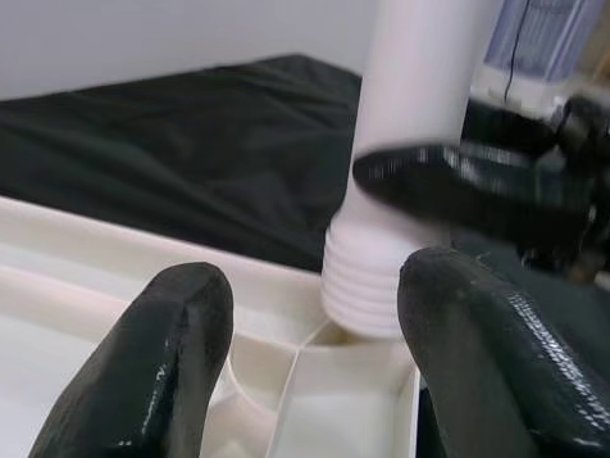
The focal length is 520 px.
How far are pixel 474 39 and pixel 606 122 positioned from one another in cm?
5.6

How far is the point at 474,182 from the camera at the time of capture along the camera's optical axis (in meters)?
0.19

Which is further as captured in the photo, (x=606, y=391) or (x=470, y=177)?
(x=470, y=177)

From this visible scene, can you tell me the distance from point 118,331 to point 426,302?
5.2cm

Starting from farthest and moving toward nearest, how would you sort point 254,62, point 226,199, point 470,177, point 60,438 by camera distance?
point 254,62
point 226,199
point 470,177
point 60,438

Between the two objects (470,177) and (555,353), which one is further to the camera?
(470,177)

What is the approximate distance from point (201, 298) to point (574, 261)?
16.2 centimetres

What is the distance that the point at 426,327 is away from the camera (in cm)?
9.3

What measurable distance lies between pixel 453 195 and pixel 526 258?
42 millimetres

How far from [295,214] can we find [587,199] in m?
0.27

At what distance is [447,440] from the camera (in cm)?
8.4

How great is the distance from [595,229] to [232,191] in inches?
12.30

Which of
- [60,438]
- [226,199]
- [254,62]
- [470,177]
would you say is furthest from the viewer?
[254,62]

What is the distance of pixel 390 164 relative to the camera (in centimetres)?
19.6

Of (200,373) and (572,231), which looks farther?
(572,231)

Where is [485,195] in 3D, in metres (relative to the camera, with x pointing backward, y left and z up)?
(-0.187, -0.063, 0.012)

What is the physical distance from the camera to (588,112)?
0.20m

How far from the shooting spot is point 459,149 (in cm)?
19.0

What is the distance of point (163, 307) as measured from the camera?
7.4 centimetres

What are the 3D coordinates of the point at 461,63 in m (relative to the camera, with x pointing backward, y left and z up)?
(-0.197, -0.057, 0.061)

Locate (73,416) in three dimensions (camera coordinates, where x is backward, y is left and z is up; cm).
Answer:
(-5.8, 2.7, -2.2)

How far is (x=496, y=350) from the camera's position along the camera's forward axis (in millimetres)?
67

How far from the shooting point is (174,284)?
0.275 feet
